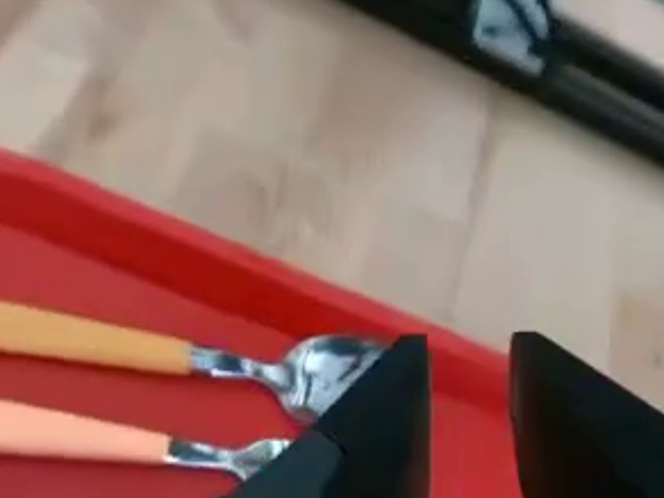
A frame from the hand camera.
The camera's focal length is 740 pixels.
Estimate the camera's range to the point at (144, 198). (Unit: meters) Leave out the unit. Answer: 0.310
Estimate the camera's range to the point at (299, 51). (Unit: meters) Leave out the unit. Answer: 0.384
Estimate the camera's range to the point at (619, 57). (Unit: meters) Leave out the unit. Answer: 0.444
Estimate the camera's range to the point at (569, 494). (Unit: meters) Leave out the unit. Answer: 0.077
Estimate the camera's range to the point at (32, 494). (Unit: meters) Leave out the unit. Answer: 0.240
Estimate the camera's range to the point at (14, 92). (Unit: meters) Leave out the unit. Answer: 0.315
